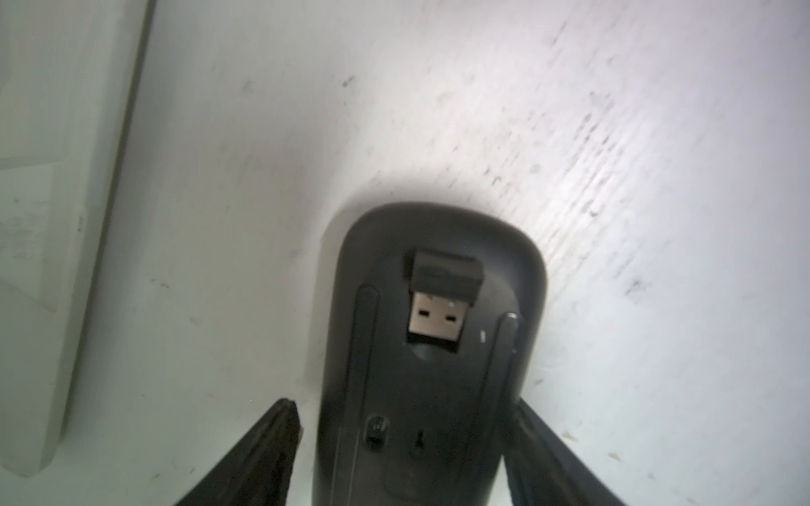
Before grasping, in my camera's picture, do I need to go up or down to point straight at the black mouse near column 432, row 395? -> It has to go up to point at the black mouse.
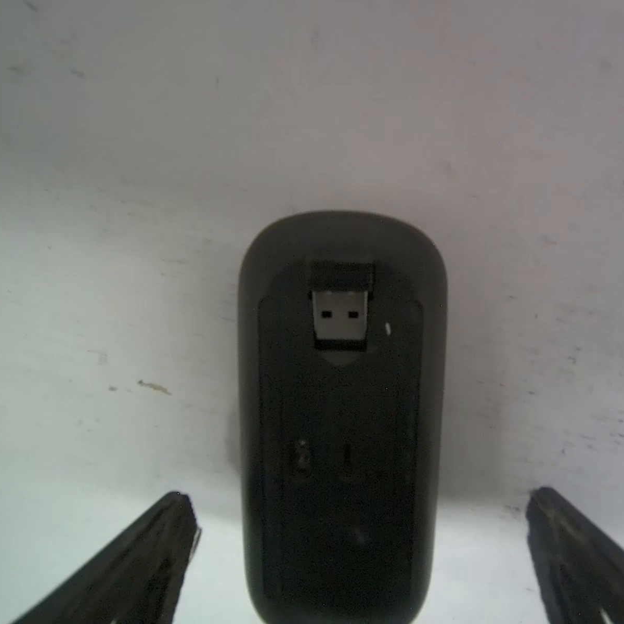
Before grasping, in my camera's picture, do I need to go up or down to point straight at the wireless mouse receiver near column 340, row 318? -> It has to go up to point at the wireless mouse receiver near column 340, row 318.
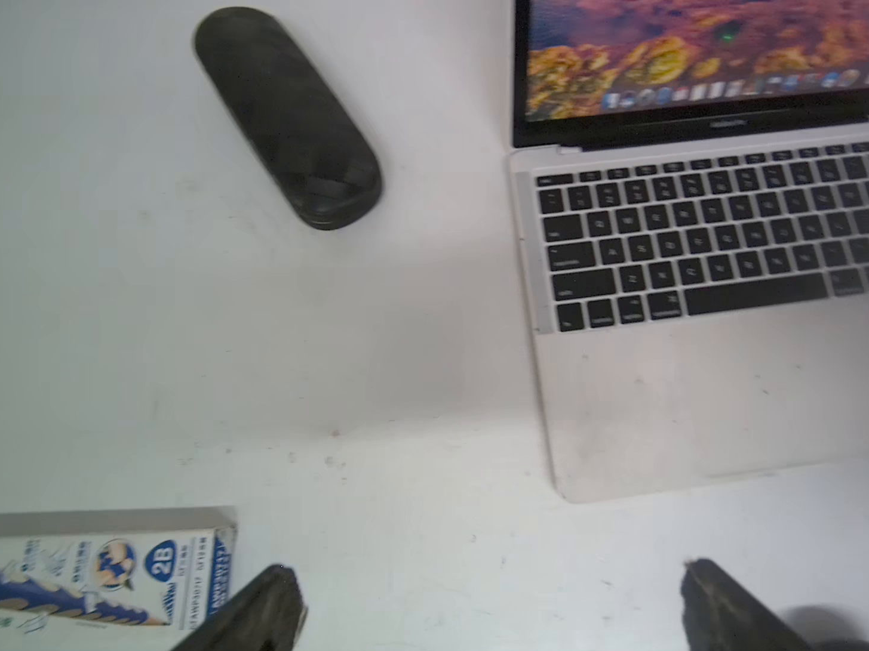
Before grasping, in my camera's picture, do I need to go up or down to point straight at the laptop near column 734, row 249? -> It has to go up to point at the laptop near column 734, row 249.
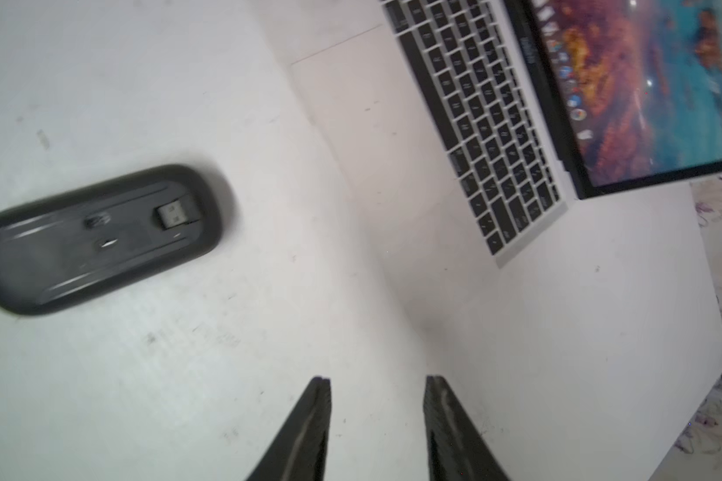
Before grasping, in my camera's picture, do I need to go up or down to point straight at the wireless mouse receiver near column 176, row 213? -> It has to go up to point at the wireless mouse receiver near column 176, row 213.
